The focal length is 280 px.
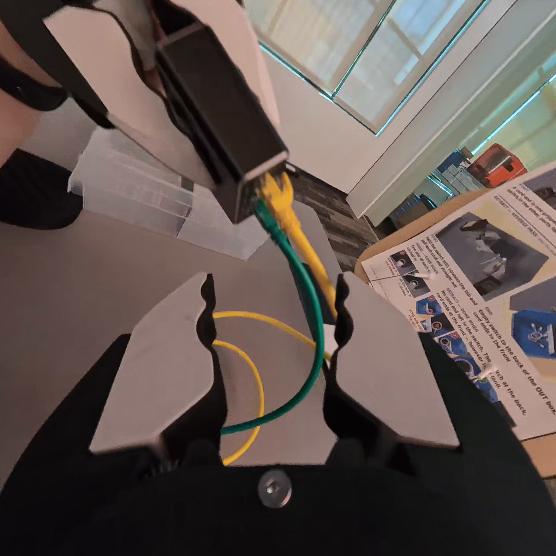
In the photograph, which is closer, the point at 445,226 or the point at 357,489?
the point at 357,489

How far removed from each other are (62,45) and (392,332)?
17.9 cm

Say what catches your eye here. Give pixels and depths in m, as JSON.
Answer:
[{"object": "yellow plug", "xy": [279, 195], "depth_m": 0.141}]

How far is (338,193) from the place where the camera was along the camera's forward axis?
3.69 m

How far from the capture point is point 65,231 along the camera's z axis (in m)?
0.38

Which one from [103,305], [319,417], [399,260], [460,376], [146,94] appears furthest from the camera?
[399,260]

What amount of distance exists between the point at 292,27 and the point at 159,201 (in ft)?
9.11

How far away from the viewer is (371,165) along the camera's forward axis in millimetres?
3487

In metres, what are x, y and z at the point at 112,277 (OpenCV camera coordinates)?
(-0.216, 0.001, 0.372)

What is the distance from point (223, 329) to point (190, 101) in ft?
1.09

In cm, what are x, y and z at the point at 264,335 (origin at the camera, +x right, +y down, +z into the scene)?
(-2.1, 9.4, 45.2)

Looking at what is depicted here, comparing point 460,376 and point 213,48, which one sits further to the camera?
point 213,48

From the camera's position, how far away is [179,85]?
0.12 metres

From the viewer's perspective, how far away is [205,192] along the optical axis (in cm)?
54.0

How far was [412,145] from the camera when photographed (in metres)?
3.10

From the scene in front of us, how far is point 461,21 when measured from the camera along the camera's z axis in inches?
104.72

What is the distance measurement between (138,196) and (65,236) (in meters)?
0.11

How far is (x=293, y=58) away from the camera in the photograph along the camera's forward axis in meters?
2.57
